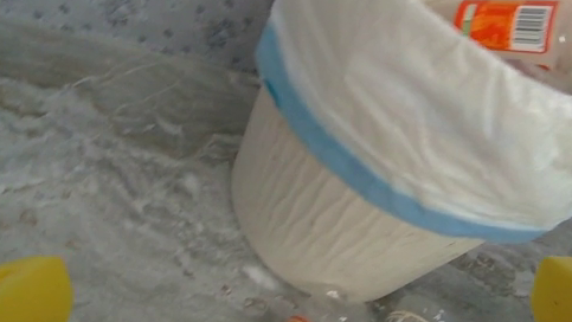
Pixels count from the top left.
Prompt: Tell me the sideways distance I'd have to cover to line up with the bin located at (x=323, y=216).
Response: 18 millimeters right.

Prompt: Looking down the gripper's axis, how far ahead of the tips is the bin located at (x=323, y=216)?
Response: 199 millimeters.

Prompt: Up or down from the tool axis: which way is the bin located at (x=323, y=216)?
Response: Down.

